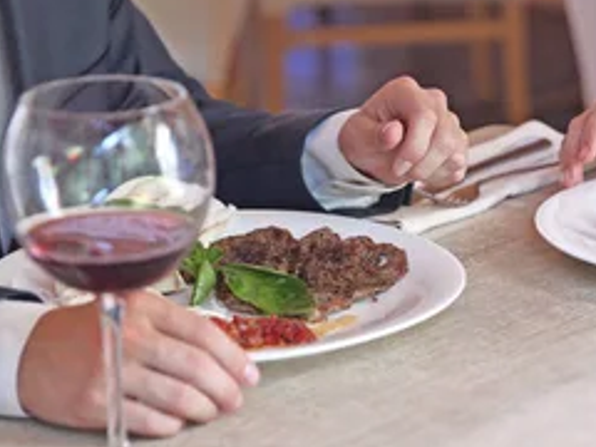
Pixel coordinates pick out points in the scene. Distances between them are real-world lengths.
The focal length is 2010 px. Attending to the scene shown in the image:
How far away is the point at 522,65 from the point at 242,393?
4.10 metres

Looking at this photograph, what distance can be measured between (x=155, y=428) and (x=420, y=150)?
52 centimetres

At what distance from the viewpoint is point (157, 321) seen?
128 cm

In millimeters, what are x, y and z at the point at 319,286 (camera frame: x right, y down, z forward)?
(15, 46, 1468)

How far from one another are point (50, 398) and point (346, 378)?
7.8 inches

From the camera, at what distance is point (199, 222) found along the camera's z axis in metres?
1.11

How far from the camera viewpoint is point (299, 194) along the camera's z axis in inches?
70.3

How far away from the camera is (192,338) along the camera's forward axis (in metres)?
1.26

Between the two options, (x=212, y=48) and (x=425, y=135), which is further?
(x=212, y=48)

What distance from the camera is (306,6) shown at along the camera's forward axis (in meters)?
5.37

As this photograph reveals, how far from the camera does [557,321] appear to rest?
143cm

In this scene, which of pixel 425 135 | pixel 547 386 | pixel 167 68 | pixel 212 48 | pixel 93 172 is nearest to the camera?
pixel 93 172

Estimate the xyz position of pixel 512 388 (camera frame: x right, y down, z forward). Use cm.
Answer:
(14, 11, 130)

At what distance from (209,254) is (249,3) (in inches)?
170

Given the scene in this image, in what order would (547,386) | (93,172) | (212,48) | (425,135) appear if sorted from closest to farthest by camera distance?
(93,172) < (547,386) < (425,135) < (212,48)

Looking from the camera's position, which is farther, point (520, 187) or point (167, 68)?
point (167, 68)

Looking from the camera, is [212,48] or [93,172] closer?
[93,172]

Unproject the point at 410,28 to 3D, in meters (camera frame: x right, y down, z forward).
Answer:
(0.30, -0.52, 5.41)

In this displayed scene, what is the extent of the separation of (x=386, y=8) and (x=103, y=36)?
451cm

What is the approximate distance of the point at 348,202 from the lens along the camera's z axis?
1774 mm

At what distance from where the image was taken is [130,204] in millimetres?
1096

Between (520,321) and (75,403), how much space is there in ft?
1.14

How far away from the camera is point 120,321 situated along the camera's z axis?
1.14 meters
